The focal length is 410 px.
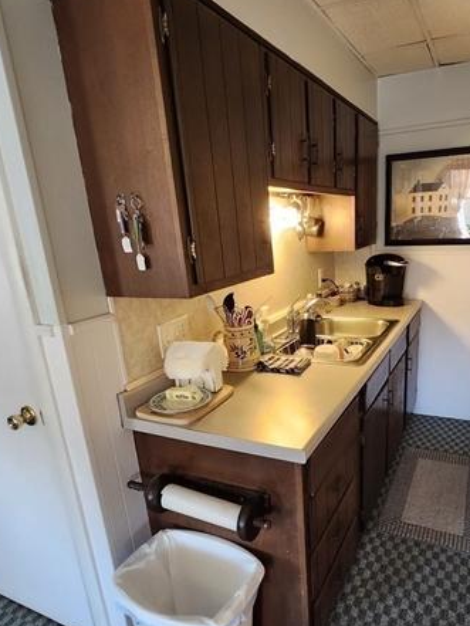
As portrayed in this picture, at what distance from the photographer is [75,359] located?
1.26 metres

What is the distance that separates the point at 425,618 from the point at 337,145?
2.23m

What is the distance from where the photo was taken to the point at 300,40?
1861 mm

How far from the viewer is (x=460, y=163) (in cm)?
270

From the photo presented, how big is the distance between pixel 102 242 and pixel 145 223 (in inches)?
6.8

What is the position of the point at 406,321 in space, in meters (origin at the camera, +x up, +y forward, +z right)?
(-0.07, 2.40, 1.05)

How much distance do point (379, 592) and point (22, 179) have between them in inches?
78.0

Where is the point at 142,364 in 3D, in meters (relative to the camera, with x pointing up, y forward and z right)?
(-0.20, 1.51, -0.32)

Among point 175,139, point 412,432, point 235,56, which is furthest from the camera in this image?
point 412,432

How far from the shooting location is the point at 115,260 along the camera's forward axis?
133 cm

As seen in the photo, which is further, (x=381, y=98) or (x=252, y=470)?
(x=381, y=98)

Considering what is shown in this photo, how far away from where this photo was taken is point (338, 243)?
8.51 feet

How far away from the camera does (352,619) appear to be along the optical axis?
1.50 meters

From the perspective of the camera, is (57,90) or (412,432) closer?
(57,90)

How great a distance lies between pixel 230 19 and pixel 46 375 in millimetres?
1258

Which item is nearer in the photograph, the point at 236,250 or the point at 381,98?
the point at 236,250

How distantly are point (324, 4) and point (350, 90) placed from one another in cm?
55

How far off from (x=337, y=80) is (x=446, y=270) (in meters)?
1.48

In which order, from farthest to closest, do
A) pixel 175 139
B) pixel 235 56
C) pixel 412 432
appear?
pixel 412 432 > pixel 235 56 > pixel 175 139

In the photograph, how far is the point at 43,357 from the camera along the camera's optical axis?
1.30 meters

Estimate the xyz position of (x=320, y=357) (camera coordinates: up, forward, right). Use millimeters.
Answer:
(-217, 1861, 406)

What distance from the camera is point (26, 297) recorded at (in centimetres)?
127

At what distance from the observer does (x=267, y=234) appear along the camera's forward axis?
161 centimetres
